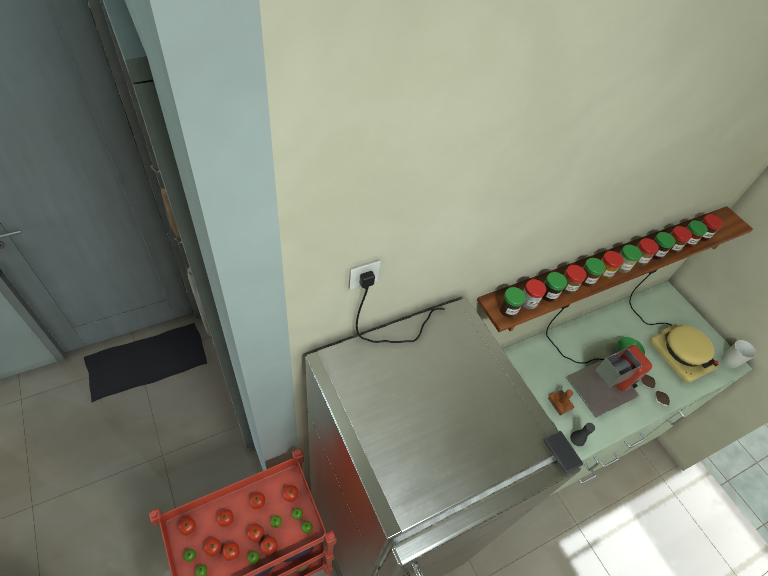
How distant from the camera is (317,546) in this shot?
2112 mm

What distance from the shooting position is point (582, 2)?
980 millimetres

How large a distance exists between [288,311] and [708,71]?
1.243 m

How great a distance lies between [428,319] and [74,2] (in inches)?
61.43

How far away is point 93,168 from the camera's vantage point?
86.98 inches

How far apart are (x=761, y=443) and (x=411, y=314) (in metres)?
2.697

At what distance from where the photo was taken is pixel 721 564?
2648 millimetres

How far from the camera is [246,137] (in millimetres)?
875

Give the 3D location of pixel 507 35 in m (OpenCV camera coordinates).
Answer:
(0.226, -0.463, 0.960)

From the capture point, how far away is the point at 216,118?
82.4 cm

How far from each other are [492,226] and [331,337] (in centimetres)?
55.9

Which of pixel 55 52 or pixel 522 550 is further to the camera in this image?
pixel 522 550

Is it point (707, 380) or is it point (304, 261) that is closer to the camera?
point (304, 261)

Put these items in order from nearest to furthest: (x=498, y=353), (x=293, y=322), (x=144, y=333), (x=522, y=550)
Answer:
(x=293, y=322) < (x=498, y=353) < (x=522, y=550) < (x=144, y=333)

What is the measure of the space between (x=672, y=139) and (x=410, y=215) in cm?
87.8

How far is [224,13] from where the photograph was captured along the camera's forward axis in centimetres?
70.9

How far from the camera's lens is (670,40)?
1183 millimetres

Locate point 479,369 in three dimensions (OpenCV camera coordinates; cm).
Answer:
(27.8, 23.7, 152.1)

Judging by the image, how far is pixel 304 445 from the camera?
210.7cm

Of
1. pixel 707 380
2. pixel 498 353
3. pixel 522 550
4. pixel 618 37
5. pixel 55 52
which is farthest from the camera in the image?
pixel 522 550

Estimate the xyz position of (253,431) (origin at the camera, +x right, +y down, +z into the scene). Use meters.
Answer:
(-0.543, 0.597, 2.179)

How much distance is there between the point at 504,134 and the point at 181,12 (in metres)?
0.725
